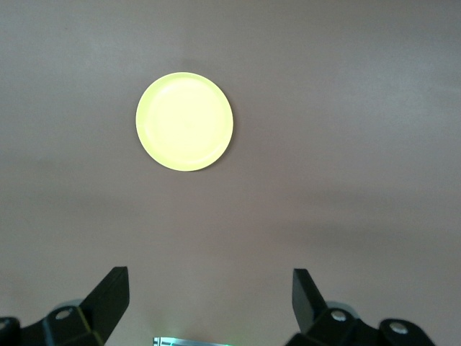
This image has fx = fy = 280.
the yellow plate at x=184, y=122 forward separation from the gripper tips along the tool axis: 39.2 cm
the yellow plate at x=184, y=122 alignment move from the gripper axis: left by 7.7 cm, then up by 11.6 cm
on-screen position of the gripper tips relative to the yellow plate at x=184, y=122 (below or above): below
